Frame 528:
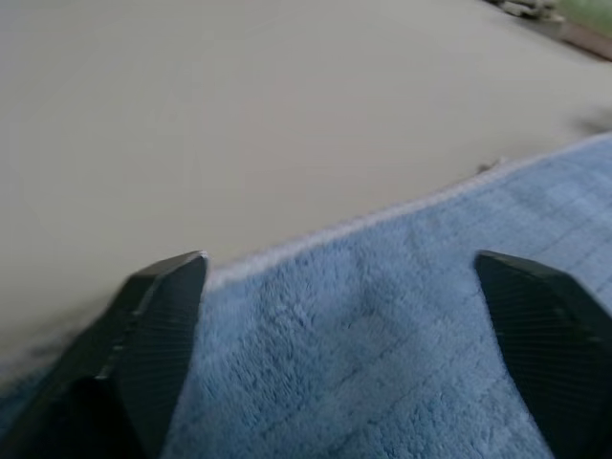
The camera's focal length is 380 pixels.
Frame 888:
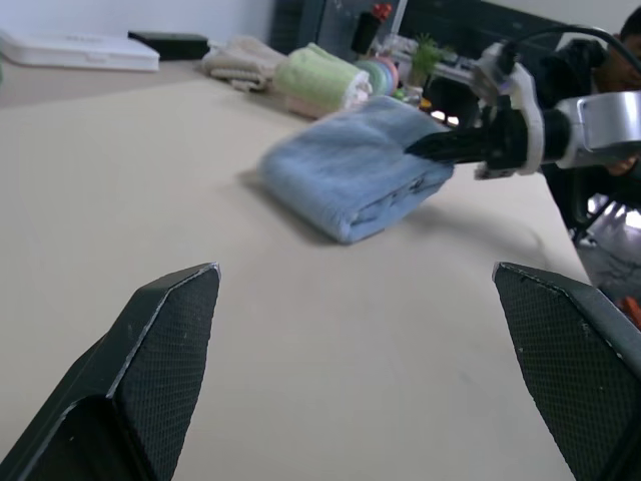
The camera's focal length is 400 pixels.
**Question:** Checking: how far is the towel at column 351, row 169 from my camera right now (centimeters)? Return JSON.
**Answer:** {"value_cm": 33.6}

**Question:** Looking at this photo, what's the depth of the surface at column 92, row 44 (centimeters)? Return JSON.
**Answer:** {"value_cm": 56.4}

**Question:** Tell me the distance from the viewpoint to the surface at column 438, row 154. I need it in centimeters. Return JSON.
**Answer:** {"value_cm": 35.1}

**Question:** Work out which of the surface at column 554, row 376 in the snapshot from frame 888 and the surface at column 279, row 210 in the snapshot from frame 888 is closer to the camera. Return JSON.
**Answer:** {"value": "surface at column 554, row 376 in the snapshot from frame 888"}

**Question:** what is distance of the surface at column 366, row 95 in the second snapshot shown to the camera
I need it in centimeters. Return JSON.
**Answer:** {"value_cm": 62.9}

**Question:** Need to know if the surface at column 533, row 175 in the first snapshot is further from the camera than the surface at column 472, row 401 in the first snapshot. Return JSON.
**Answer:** {"value": true}

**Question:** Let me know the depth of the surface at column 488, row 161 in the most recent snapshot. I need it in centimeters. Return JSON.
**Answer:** {"value_cm": 34.4}

